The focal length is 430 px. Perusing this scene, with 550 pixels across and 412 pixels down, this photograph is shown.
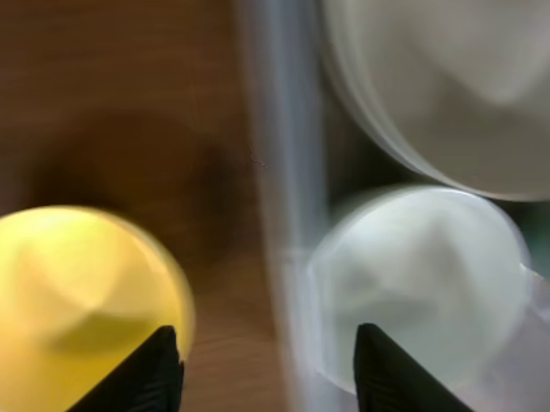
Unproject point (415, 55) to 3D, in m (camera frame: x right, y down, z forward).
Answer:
(0.077, -0.083, 0.233)

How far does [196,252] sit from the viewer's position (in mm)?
257

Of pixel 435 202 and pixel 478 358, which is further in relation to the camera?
pixel 478 358

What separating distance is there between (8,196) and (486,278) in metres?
0.289

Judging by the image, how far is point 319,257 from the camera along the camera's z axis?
26.9cm

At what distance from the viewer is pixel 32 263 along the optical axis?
0.786ft

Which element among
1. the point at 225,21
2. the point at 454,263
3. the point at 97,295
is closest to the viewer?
the point at 225,21

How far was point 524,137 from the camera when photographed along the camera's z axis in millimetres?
234

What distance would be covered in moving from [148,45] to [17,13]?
0.065 meters

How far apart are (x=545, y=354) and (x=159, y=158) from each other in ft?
1.033

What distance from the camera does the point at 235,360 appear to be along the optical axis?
0.919ft

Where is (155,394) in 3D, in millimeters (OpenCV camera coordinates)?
(-21, 33, 75)

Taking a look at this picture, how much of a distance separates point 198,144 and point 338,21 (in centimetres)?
10.4

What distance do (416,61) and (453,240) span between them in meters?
0.115

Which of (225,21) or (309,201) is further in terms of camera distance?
(309,201)

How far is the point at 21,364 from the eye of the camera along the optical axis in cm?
23.7

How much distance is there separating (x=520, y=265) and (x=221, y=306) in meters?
0.186

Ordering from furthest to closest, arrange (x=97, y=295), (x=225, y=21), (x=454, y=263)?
(x=454, y=263) > (x=97, y=295) > (x=225, y=21)

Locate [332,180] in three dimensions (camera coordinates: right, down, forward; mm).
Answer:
(35, -16, 260)

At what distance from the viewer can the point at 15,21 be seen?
211 millimetres

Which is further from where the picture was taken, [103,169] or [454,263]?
[454,263]

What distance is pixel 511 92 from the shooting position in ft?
0.782

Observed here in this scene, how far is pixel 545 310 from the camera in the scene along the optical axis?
31.2 cm
